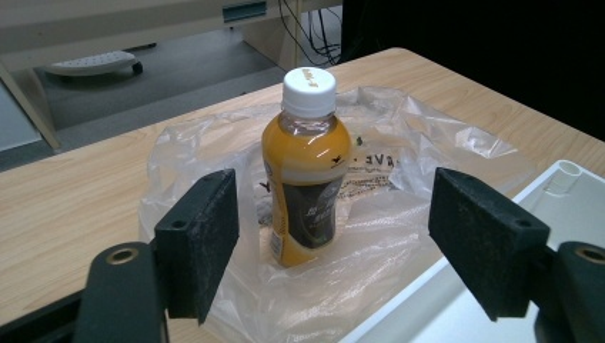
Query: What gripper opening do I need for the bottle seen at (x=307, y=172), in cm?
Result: About 5 centimeters
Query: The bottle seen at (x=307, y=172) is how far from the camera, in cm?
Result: About 18 centimeters
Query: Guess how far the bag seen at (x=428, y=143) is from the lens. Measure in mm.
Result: About 316 millimeters
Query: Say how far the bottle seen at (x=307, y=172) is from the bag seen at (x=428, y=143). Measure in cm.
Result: About 19 centimeters
